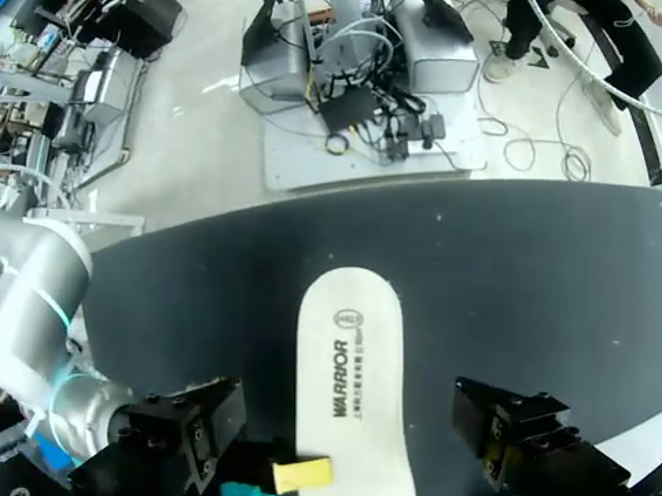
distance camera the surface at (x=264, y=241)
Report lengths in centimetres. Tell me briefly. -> Around 33.7 cm.
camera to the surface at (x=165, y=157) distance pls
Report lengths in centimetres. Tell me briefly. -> Approximately 126.2 cm.
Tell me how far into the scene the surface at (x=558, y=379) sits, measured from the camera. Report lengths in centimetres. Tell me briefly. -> Depth: 24.8 cm.
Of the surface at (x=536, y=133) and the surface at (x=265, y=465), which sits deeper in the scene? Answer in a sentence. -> The farther one is the surface at (x=536, y=133).
